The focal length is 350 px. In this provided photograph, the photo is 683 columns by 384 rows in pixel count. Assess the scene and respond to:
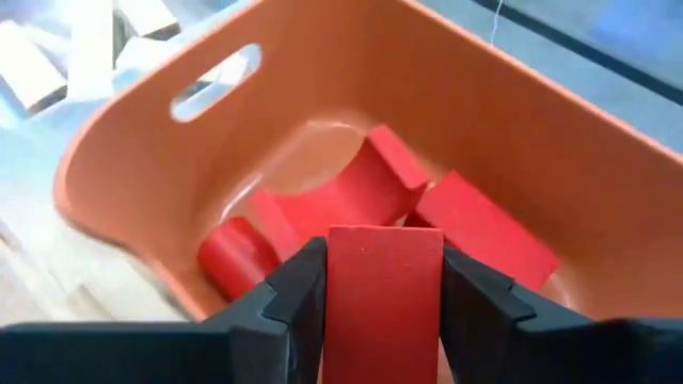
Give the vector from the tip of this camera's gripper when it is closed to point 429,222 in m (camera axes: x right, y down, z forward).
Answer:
(0.026, -0.006, 0.047)

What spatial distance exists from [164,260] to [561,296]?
183mm

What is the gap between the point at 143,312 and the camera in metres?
0.170

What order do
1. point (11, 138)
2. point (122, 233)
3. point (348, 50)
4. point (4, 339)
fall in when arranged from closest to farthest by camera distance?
point (4, 339)
point (122, 233)
point (348, 50)
point (11, 138)

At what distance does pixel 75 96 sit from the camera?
211 millimetres

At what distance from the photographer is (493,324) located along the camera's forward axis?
0.063 m

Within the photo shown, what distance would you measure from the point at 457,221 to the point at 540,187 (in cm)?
4.4

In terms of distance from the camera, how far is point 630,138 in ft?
0.399

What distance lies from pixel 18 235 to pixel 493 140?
9.94 inches

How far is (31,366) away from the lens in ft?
0.119

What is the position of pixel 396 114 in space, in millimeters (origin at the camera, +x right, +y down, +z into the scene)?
(28, -45, 194)

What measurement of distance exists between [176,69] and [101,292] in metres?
0.121

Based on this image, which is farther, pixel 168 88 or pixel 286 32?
pixel 286 32

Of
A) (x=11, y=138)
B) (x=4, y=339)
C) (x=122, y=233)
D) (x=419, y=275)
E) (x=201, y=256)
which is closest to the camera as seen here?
(x=4, y=339)

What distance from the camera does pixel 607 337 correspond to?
1.52 inches

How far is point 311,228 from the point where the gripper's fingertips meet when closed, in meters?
0.030

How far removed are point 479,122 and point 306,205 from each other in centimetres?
9.0

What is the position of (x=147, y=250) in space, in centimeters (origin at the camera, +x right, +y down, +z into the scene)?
(-7.6, 2.1, 13.2)

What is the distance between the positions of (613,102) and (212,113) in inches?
9.73

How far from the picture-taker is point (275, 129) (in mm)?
193

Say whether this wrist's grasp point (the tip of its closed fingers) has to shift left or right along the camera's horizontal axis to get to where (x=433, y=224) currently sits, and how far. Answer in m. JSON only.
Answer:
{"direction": "right", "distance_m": 0.028}

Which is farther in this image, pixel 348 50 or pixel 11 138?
pixel 11 138

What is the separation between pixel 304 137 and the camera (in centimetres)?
20.6

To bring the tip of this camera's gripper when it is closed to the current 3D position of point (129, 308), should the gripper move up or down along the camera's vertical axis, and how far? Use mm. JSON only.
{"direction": "down", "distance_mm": 38}

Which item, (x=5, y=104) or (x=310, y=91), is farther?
(x=5, y=104)

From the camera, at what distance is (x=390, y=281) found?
0.088m

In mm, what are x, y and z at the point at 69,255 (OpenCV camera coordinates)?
(-147, 32, 182)
